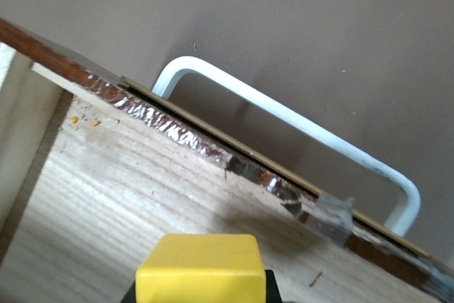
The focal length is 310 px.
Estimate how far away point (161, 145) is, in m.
0.219
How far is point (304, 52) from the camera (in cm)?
30.6
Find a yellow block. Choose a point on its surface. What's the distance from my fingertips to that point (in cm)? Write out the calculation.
Where the fingertips would meet: pixel (208, 286), depth ~ 16.4 cm
Yellow block: pixel (201, 282), depth ~ 11.8 cm
Ahead = object depth - fingertip depth = 11.8 - 16.4 = -4.6 cm
Right of the fingertips ~ 0.0 cm
Down from the fingertips ~ -1.8 cm
Distance = sqrt(ahead**2 + right**2 + down**2) = sqrt((-4.6)**2 + 0.0**2 + (-1.8)**2) = 4.9 cm
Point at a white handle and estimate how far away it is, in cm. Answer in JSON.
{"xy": [405, 212], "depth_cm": 17.4}
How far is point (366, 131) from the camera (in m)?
0.311
